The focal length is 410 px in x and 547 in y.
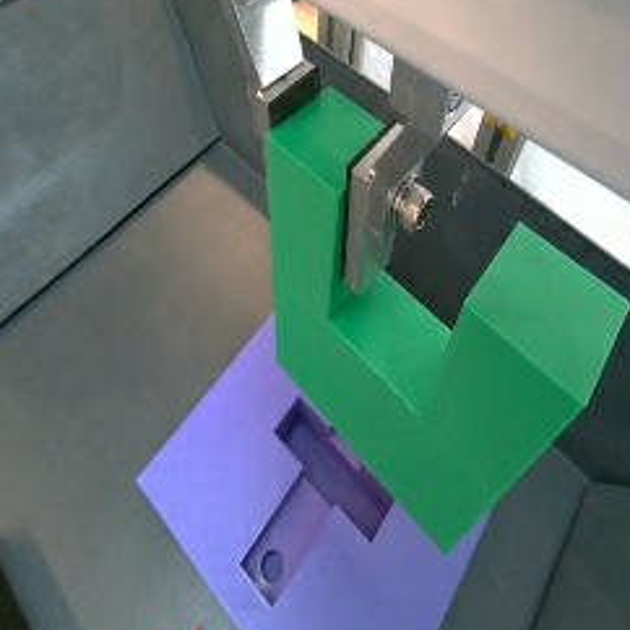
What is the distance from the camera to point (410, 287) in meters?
0.473

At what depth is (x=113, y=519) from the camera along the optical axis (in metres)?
0.365

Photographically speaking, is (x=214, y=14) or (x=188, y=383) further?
(x=214, y=14)

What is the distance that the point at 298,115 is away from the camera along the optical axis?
0.441 ft

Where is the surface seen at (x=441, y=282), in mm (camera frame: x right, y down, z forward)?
(135, -26, 437)

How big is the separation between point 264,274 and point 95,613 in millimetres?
296

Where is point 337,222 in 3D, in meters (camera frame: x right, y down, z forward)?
(0.007, -0.021, 0.125)

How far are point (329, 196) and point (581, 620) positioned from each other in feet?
1.169

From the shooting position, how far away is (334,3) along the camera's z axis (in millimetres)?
80

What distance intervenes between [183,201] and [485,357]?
486 mm

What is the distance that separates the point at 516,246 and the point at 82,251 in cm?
49.8

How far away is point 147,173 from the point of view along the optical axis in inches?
20.37

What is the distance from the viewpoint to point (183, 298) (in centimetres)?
46.5

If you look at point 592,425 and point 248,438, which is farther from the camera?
point 592,425

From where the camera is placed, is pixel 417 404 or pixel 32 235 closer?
pixel 417 404

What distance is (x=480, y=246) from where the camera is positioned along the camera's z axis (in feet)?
1.260

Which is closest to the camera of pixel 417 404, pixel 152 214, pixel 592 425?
pixel 417 404

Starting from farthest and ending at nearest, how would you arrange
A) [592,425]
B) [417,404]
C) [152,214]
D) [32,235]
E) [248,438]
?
1. [152,214]
2. [32,235]
3. [592,425]
4. [248,438]
5. [417,404]

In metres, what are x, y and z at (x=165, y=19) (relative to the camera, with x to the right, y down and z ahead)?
(-0.197, -0.292, 0.525)

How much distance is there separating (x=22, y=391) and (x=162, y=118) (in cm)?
29.8

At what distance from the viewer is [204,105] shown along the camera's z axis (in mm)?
556

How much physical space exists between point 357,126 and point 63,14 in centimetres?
50.3

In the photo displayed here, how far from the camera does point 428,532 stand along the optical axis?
0.589 ft
